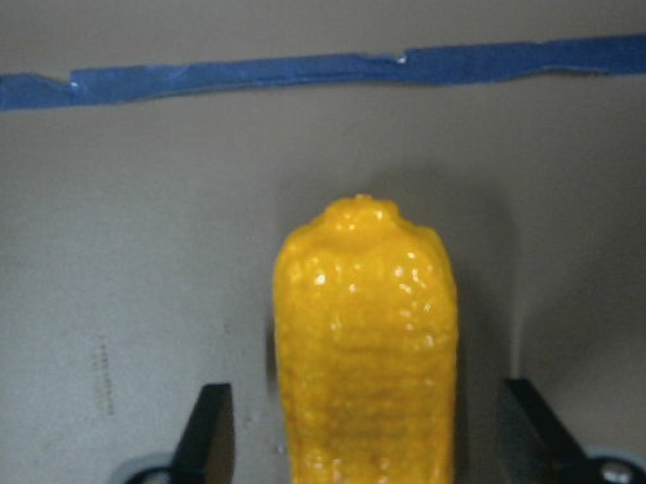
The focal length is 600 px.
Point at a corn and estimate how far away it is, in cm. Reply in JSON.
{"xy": [363, 283], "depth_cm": 13.0}
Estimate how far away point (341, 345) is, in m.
0.131
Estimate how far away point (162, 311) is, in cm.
16.5
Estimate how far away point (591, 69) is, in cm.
15.1
